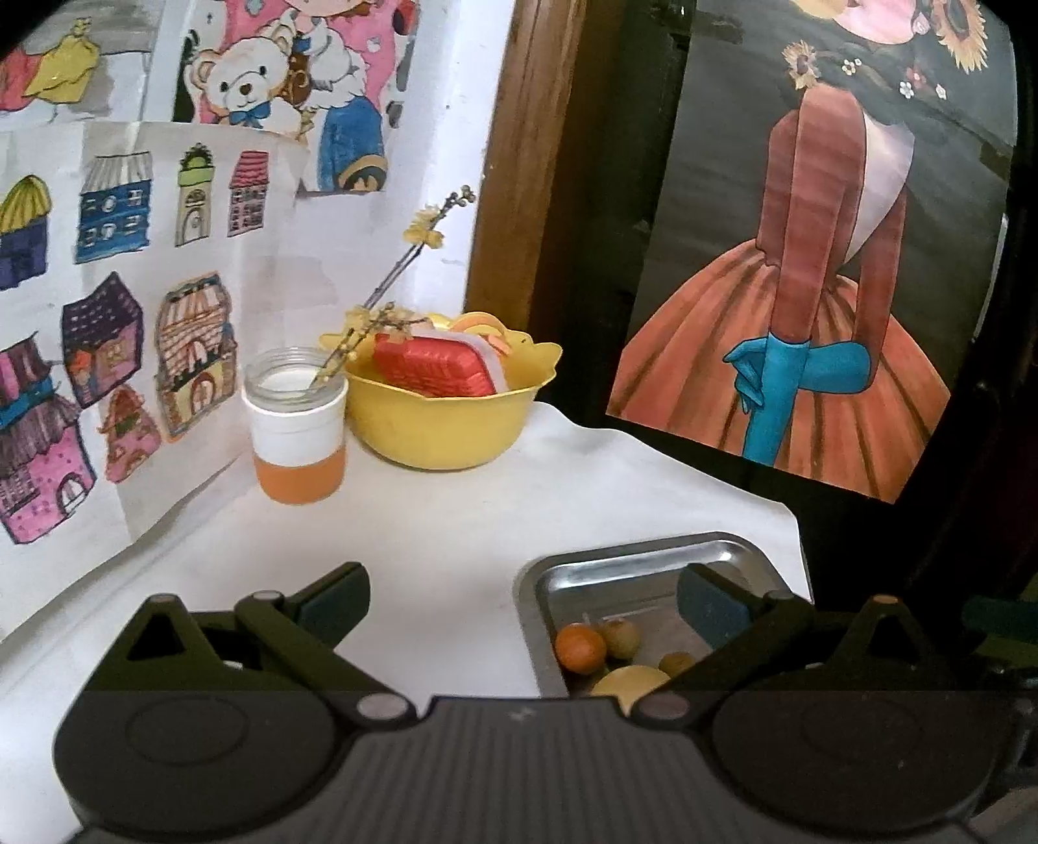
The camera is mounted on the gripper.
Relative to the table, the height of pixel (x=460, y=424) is 6.7 cm.
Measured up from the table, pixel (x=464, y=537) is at 0.0 cm.
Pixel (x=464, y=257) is 15.5 cm above the table.
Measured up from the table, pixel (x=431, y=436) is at 5.2 cm.
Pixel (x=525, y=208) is 22.3 cm above the table.
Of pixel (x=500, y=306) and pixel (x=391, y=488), pixel (x=391, y=488) is lower.
